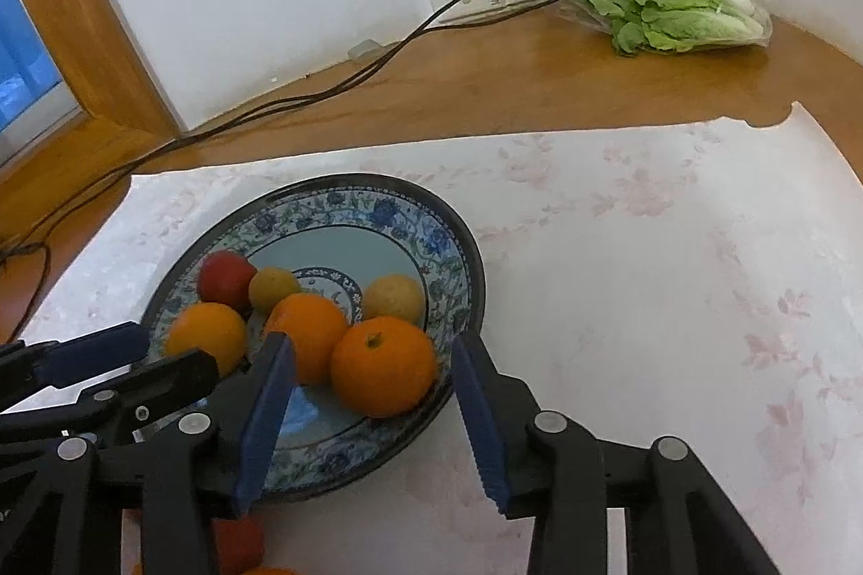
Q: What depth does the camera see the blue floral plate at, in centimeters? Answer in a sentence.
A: Seen from the camera, the blue floral plate lies at a depth of 22.5 cm.
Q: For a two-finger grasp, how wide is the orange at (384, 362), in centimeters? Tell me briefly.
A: The orange at (384, 362) is roughly 3.4 cm across.
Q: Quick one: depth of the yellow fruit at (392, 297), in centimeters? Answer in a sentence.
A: The picture puts the yellow fruit at (392, 297) at a depth of 16.2 cm.
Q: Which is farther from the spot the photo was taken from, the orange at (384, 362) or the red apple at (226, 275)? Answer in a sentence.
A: Out of the orange at (384, 362) and the red apple at (226, 275), the one further from the camera is the red apple.
